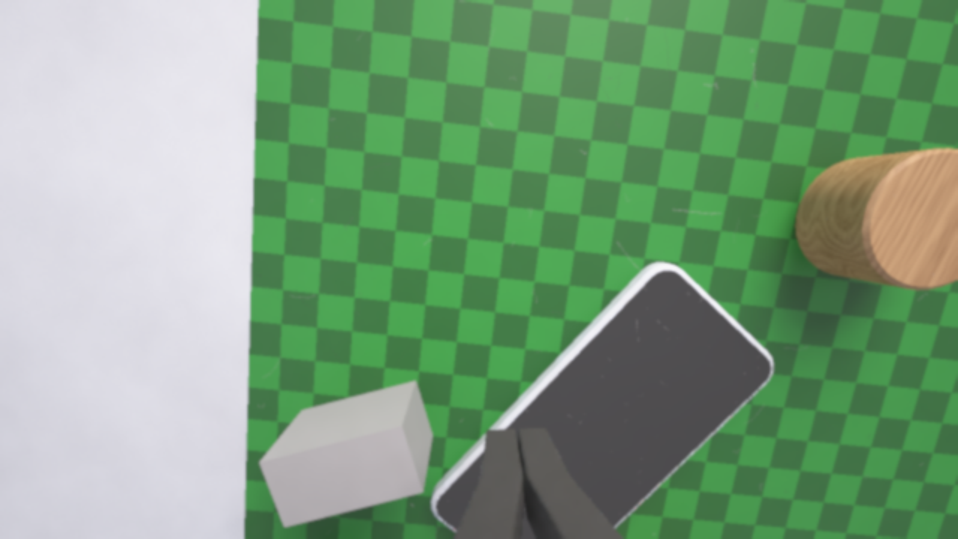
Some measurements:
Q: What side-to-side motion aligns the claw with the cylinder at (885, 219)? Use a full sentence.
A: The left/right gap between the gripper fingers and the cylinder at (885, 219) measures 12.7 cm right.
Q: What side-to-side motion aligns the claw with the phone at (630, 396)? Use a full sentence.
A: The left/right gap between the gripper fingers and the phone at (630, 396) measures 5.4 cm right.
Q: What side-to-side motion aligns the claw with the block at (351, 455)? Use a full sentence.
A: The left/right gap between the gripper fingers and the block at (351, 455) measures 5.5 cm left.
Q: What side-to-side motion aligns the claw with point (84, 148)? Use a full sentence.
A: The left/right gap between the gripper fingers and point (84, 148) measures 16.6 cm left.
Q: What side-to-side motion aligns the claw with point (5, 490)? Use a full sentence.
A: The left/right gap between the gripper fingers and point (5, 490) measures 22.3 cm left.
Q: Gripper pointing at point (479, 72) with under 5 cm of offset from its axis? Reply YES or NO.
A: NO.
